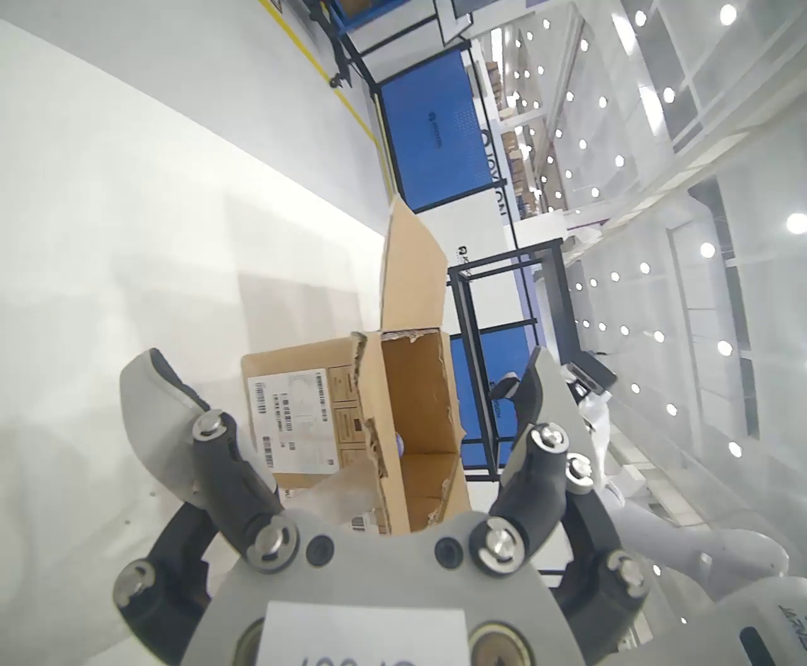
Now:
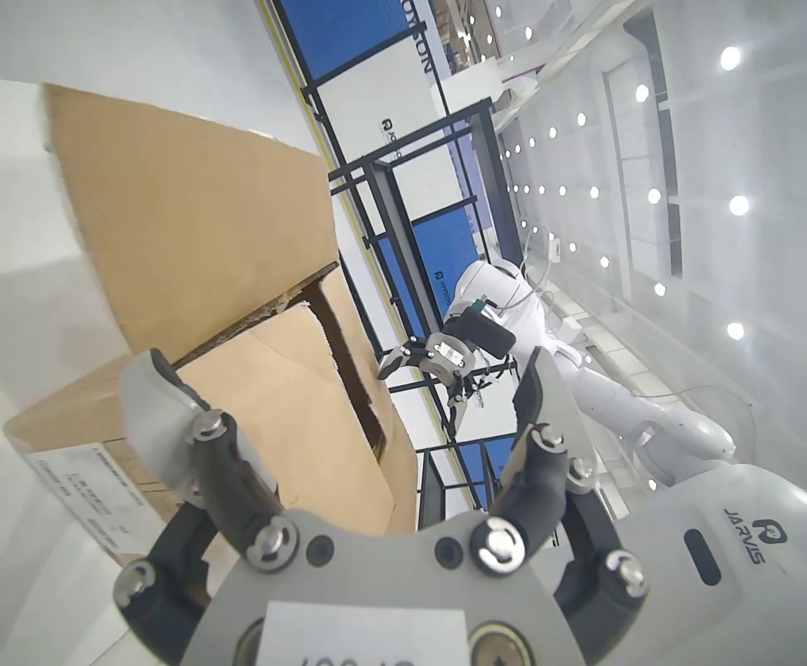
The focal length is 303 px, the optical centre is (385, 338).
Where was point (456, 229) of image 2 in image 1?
[516, 344]
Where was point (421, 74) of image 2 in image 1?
[497, 215]
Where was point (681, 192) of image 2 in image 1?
[754, 347]
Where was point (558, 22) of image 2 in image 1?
[625, 187]
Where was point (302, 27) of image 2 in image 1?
[409, 173]
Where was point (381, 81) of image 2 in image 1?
[465, 218]
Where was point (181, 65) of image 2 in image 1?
[322, 186]
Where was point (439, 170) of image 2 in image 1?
[505, 291]
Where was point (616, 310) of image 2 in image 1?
[686, 466]
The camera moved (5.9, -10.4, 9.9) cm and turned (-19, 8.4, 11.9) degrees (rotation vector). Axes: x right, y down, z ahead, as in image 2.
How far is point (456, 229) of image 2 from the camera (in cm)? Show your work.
Same point in image 1: (516, 344)
Lens distortion: small
Without the rotation = (516, 344) rotated by (19, -8.4, -11.9) degrees = (460, 220)
Disparity in y = 220 - 229 = -9 px, too small to triangulate
Estimated depth ≈ 290.8 cm
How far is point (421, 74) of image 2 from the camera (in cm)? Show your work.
Same point in image 1: (497, 215)
Lens distortion: too large to triangulate
Estimated depth ≈ 240.7 cm
